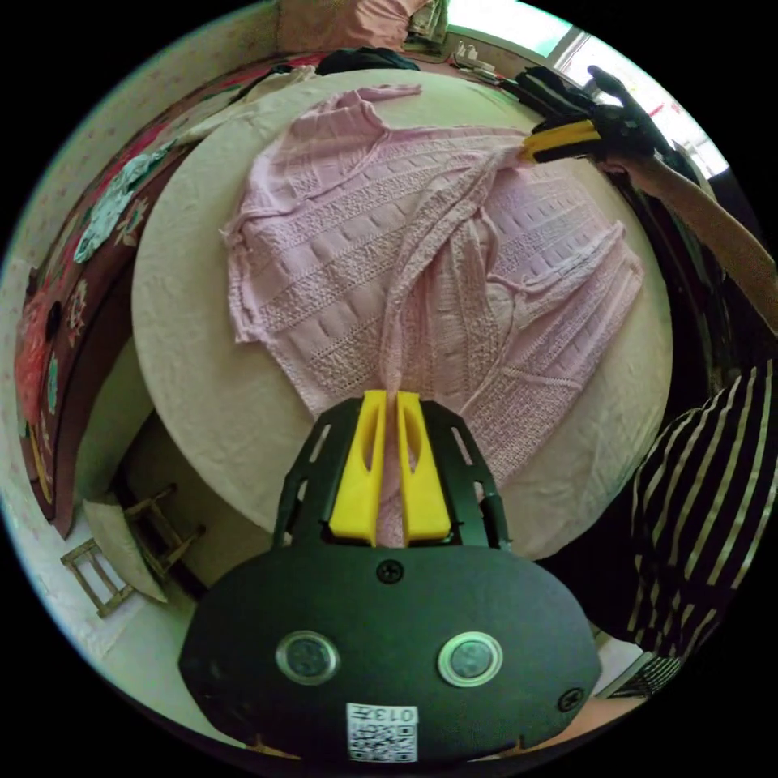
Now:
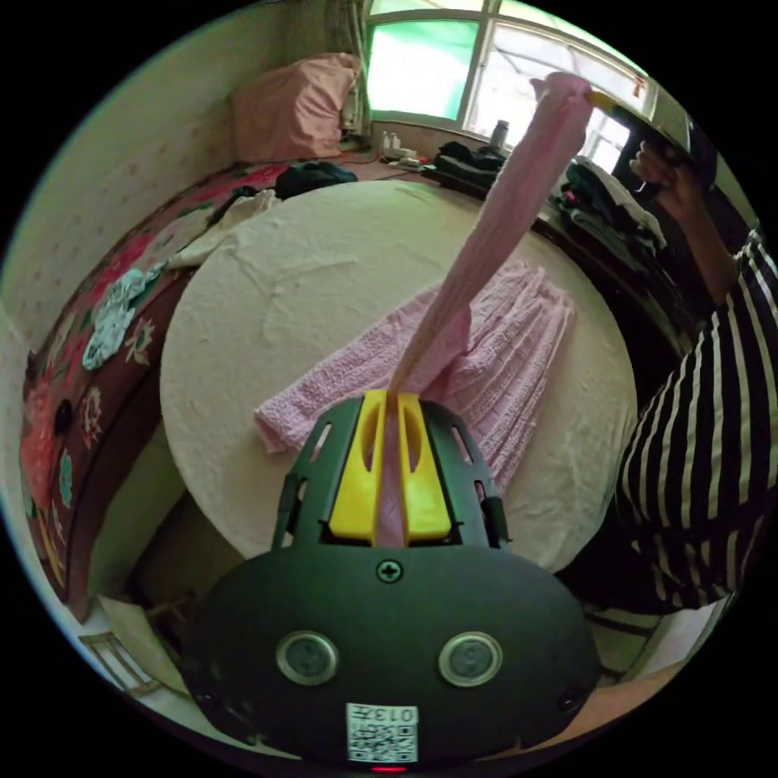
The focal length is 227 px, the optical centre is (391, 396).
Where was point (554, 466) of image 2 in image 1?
[580, 446]
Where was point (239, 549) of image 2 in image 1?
[193, 466]
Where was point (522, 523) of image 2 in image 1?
[528, 501]
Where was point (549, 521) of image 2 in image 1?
[554, 504]
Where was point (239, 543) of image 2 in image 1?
[193, 459]
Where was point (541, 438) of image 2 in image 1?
[579, 408]
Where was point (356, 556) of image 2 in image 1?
on the gripper
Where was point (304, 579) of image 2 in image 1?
on the gripper
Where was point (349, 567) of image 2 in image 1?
on the gripper
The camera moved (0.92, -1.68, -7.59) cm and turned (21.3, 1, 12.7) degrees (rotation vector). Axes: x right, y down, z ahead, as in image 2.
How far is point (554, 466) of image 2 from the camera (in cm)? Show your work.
Same point in image 1: (580, 446)
Lens distortion: too large to triangulate
Depth by eye ≈ 27.1 cm
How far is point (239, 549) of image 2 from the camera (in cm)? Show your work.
Same point in image 1: (193, 466)
Lens distortion: too large to triangulate
Depth by eye ≈ 19.3 cm
